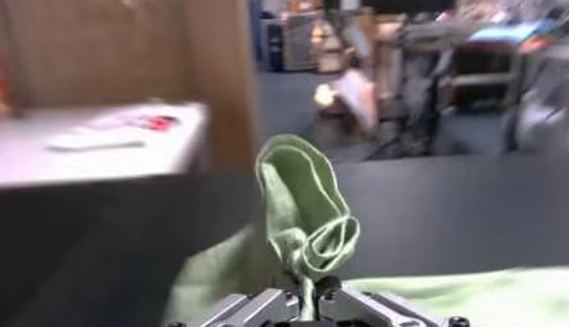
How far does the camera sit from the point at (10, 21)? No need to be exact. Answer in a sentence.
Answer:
The point at (10, 21) is at a depth of 4 feet.
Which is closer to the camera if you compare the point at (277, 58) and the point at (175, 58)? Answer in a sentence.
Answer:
Between the point at (277, 58) and the point at (175, 58), the one that comes first in depth is the point at (175, 58).
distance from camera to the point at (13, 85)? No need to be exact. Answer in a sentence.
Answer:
From where the picture was taken, the point at (13, 85) is about 4 feet away.
